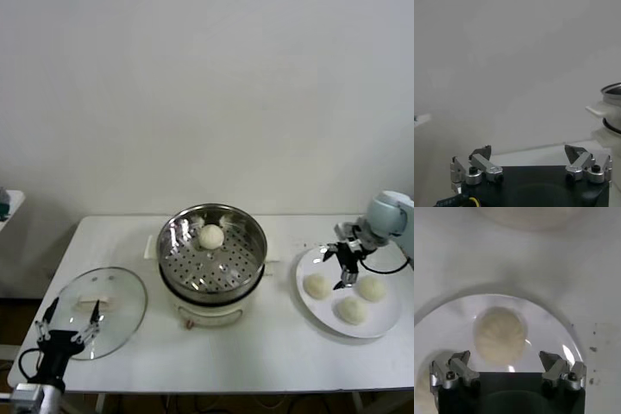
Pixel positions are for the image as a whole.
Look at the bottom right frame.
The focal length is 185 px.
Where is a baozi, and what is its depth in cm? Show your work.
Location: (500, 336)
Opposite edges: (497, 364), (503, 307)
Size in the image = √((503 − 497)² + (364 − 307)²) = 57 px
True size ≈ 9.4 cm
Depth = focal length × true size ÷ size in the image = 185 × 9.4 ÷ 57 = 30.5 cm
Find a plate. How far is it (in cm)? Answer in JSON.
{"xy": [444, 328], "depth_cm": 29.1}
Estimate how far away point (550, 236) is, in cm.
33.6
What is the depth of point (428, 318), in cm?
28.1
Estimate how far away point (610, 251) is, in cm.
34.9
